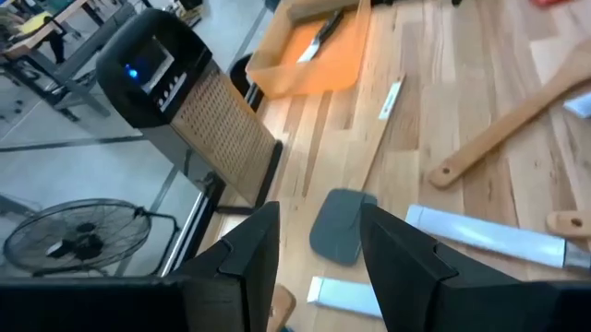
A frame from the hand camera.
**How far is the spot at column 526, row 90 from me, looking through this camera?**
approx. 35.8 centimeters

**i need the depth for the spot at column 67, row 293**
approx. 3.4 centimeters

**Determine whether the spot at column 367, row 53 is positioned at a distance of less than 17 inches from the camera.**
no

